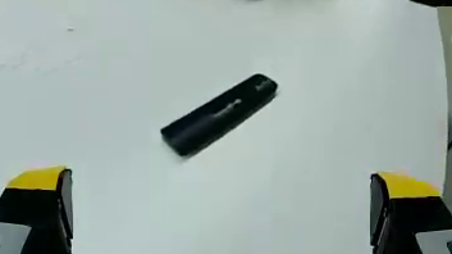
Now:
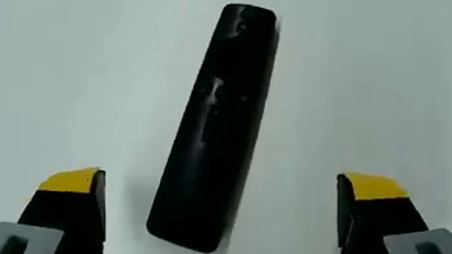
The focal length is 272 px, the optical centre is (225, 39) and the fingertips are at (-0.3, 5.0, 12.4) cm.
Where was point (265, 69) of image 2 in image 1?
[256, 108]
